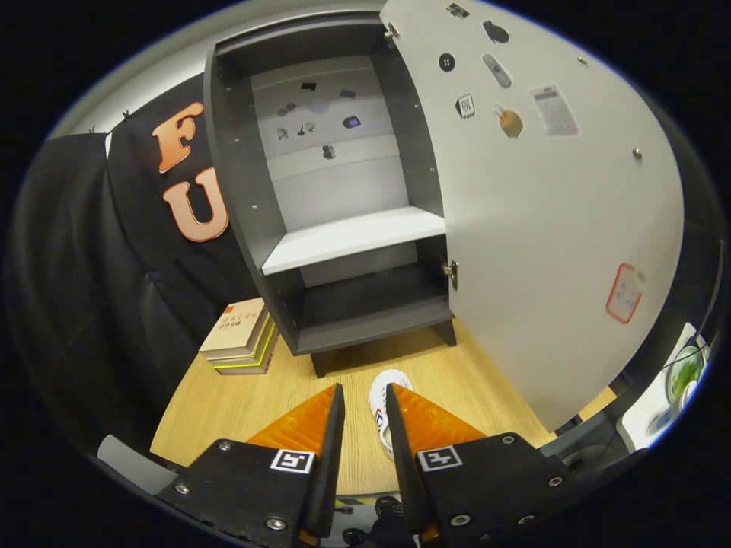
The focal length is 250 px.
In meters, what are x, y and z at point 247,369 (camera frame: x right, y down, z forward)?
(-0.289, 0.265, 0.520)

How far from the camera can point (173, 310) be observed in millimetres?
774

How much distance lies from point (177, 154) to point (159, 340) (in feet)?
2.65

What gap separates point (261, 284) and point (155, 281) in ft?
2.39

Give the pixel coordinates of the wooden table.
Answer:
(213,411)

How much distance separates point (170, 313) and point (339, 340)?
0.77 meters

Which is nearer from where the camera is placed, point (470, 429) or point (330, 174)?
point (470, 429)

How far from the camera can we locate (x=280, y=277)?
49.6 cm

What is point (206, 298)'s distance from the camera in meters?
0.83

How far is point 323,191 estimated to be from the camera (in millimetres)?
591

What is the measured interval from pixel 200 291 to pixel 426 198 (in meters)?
0.87

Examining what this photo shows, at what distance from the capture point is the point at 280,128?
1.641 ft

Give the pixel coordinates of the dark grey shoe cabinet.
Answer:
(236, 152)

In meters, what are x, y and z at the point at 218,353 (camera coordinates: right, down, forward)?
(-0.342, 0.208, 0.481)

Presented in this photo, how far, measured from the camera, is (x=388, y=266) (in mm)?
741

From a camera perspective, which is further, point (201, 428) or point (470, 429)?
point (201, 428)

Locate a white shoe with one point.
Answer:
(392, 376)

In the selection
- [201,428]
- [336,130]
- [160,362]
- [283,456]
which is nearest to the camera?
[283,456]

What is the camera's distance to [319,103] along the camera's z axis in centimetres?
48.9

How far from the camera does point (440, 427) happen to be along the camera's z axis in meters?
0.09

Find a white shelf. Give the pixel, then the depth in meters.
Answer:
[351,238], 0.430 meters
